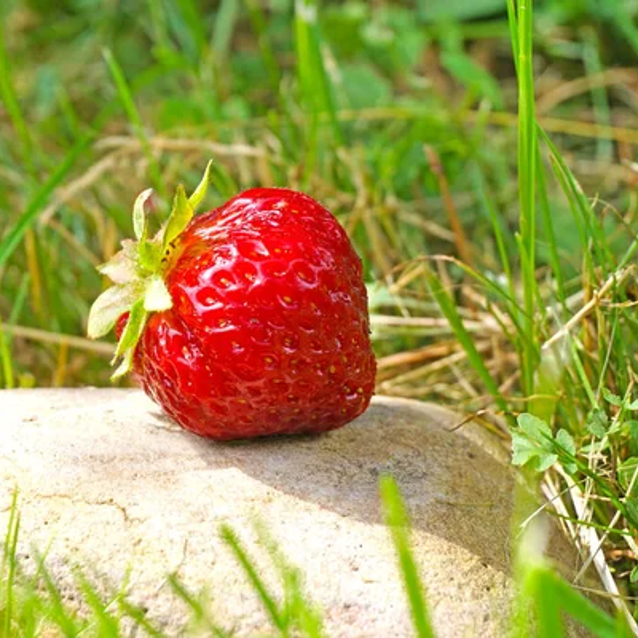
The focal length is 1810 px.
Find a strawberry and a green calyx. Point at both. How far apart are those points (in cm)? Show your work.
Strawberry: pixel (243, 315), depth ≈ 24.0 cm
Green calyx: pixel (141, 275), depth ≈ 25.0 cm
Difference across the image ≈ 1.5 cm
Depth difference = 25.0 - 24.0 = 1.0 cm
Total distance = √(difference across the image² + depth difference²) = √(1.5² + 1.0²) = 1.8 cm
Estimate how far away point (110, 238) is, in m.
0.356
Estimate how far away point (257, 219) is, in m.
0.250
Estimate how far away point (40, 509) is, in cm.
23.7
